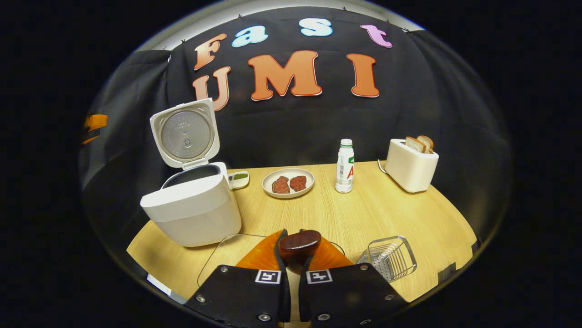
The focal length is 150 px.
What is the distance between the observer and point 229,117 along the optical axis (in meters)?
0.689

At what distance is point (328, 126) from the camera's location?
0.662 meters

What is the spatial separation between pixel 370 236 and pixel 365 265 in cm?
25.5

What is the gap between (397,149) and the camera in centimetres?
41.6

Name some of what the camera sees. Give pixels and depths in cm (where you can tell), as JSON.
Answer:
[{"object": "rice cooker", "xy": [193, 205], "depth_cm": 20.8}, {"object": "wire chopstick holder", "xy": [390, 258]}, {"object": "wooden spoon", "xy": [299, 242], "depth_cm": 9.5}]

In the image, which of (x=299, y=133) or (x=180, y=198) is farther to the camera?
(x=299, y=133)

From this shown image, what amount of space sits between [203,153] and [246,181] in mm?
228

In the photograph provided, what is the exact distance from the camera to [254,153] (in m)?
0.769

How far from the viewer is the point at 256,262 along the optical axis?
8.2cm

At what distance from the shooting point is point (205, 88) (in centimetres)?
61.1

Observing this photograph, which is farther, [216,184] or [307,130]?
[307,130]

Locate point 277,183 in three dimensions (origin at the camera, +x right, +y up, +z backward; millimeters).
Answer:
(-55, -69, -531)

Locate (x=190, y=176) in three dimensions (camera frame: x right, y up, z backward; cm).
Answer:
(-34.5, -3.4, -40.3)

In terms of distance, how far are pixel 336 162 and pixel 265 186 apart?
405 millimetres

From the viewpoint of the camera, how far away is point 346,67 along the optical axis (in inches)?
20.05

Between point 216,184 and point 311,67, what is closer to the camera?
point 216,184

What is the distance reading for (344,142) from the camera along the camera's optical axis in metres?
0.396

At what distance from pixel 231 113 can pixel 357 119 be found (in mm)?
646
